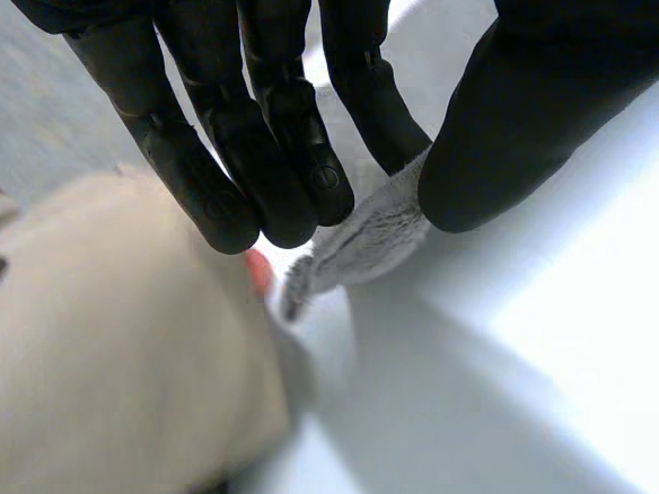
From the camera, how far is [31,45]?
50.4cm

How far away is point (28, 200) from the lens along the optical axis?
546 millimetres

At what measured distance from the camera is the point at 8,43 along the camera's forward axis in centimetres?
49.5

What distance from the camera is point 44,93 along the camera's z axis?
1.716 feet

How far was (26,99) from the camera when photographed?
0.518 meters

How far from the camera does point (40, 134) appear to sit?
1.749 ft

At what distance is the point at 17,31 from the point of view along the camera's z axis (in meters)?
0.495

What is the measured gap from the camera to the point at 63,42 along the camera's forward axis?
1.696 feet

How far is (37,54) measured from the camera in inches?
20.08
